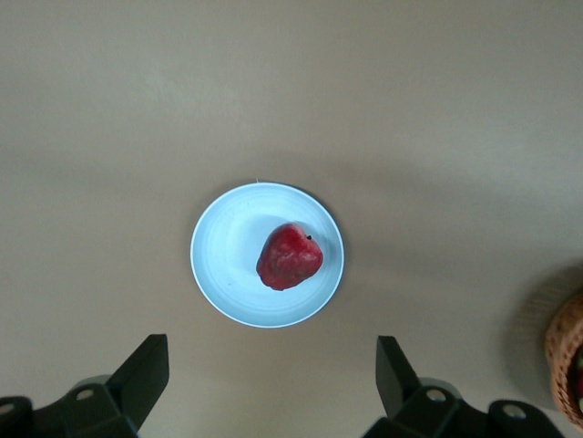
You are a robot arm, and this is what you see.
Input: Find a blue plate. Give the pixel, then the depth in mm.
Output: x=223, y=264, 482 mm
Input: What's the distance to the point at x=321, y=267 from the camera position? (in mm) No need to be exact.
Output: 472 mm
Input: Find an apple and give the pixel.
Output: x=290, y=256
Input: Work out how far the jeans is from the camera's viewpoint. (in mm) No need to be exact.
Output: no jeans in this image
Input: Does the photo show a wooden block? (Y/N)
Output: N
